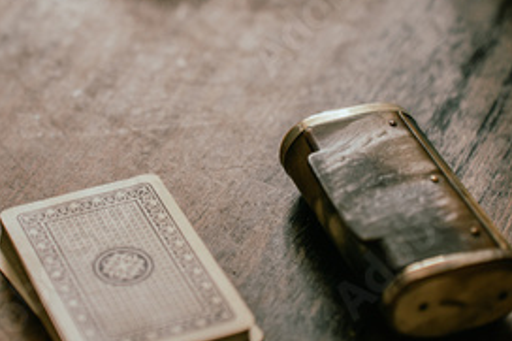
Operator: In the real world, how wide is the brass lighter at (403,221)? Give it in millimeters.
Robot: It's about 44 mm across.
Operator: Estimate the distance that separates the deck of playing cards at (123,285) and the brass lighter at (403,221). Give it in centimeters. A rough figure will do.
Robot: 9 cm or so.
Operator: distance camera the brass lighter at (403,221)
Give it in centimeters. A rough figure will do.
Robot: Roughly 49 cm.
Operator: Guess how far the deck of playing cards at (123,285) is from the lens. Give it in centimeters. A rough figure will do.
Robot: I'd estimate 49 cm.
